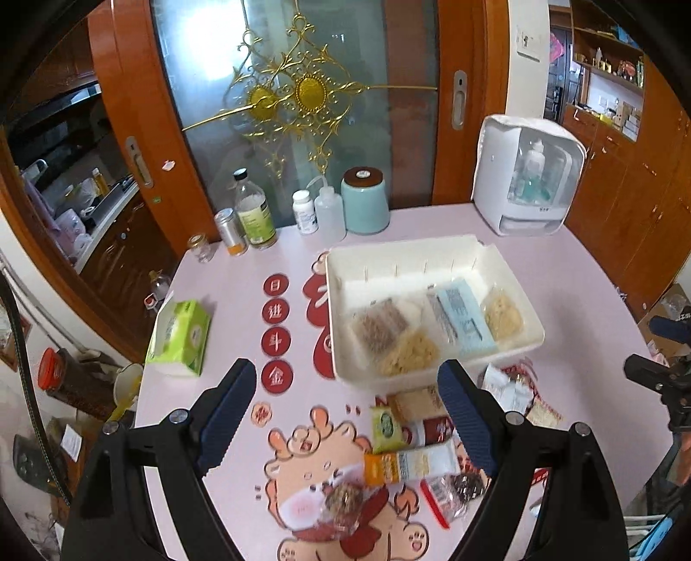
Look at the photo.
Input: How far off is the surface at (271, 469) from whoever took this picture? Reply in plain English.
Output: The camera depth at the surface at (271, 469) is 30.8 cm.
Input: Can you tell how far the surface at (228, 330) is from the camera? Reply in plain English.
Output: Relative to the camera, the surface at (228, 330) sits at a depth of 47.1 cm.
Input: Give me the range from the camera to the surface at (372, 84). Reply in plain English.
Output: The camera is separated from the surface at (372, 84) by 44.7 cm.
